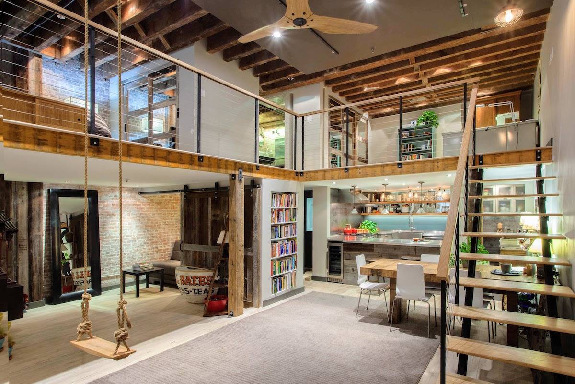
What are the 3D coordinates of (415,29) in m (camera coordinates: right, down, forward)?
(1.85, -2.35, 4.68)

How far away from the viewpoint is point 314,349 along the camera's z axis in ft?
12.3

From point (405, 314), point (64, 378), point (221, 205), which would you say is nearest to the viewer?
point (64, 378)

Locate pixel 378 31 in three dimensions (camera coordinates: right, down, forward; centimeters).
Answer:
(135, -238, 481)

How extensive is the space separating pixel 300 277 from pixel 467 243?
301cm

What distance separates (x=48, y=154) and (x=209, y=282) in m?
3.24

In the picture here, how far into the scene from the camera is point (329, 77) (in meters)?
7.11

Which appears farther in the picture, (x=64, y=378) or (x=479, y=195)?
(x=479, y=195)

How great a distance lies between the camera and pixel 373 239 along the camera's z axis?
714cm

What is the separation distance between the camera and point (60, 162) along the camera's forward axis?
3539 mm

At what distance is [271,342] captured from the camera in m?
3.96

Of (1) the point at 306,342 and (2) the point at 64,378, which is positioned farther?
(1) the point at 306,342

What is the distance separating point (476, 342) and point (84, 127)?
403cm

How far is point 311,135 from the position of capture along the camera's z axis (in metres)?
7.75

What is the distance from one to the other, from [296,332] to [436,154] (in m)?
6.99

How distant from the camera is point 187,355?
3.62 meters

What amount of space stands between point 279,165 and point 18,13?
5536 mm

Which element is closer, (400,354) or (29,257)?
(400,354)

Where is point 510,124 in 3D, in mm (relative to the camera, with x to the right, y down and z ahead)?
(3457, -1051, 5008)

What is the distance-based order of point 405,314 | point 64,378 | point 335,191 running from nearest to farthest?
point 64,378 → point 405,314 → point 335,191

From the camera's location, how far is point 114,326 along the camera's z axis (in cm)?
461

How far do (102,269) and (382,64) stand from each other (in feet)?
23.1

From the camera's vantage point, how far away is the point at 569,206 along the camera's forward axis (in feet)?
9.36
